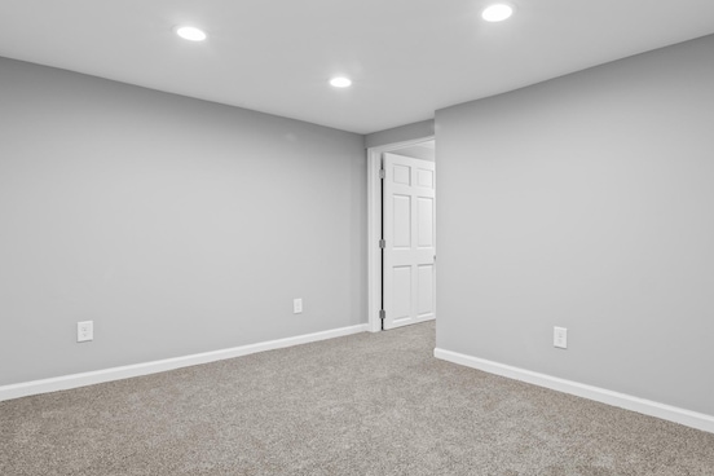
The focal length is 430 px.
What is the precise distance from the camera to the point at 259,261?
396 cm

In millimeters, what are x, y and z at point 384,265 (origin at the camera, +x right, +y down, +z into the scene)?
(313, 305, 4747)

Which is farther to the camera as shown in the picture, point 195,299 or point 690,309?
point 195,299

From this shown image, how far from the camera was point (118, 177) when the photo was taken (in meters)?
3.20

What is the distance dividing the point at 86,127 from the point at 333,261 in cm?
242

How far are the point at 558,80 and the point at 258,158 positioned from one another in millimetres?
2537

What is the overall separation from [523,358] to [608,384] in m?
0.59

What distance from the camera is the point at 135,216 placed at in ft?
10.8

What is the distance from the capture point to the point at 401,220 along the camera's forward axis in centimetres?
487

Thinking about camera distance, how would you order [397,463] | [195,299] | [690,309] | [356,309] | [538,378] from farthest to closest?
1. [356,309]
2. [195,299]
3. [538,378]
4. [690,309]
5. [397,463]

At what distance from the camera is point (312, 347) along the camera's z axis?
13.4ft

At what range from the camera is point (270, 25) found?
227 cm

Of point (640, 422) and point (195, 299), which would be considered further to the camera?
point (195, 299)

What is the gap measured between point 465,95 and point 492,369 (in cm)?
214

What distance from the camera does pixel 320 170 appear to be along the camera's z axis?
4390 millimetres

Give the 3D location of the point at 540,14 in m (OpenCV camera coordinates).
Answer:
(0.92, -1.12, 2.09)

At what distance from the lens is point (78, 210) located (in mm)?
3038

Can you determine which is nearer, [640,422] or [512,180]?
[640,422]

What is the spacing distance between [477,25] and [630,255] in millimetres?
1640

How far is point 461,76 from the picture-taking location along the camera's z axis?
2937 mm

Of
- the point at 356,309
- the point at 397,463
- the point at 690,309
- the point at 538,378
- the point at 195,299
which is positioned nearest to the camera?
the point at 397,463

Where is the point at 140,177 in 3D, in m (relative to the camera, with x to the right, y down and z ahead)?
(-1.63, -0.46, 3.31)

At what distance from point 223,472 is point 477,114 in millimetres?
2961
